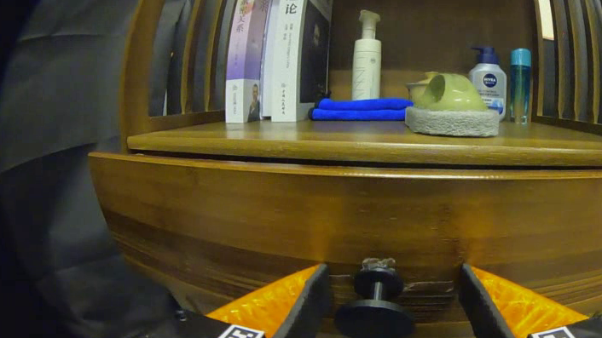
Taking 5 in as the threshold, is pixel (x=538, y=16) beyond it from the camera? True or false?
true
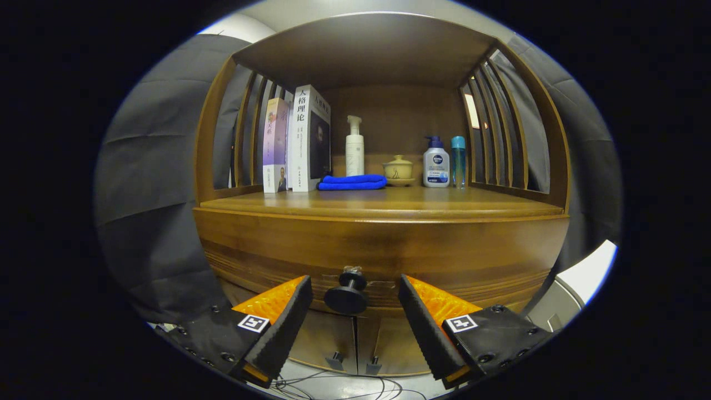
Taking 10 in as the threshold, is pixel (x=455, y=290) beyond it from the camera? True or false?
false
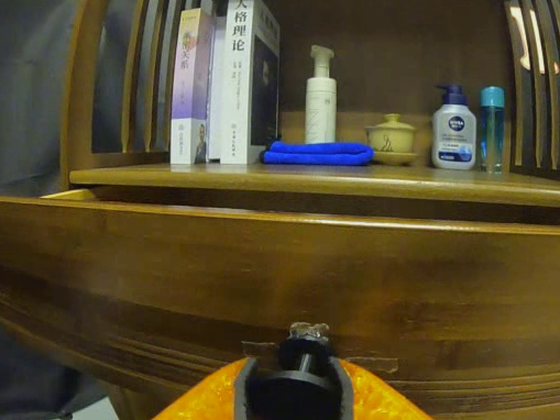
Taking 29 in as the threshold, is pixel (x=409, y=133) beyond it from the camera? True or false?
false
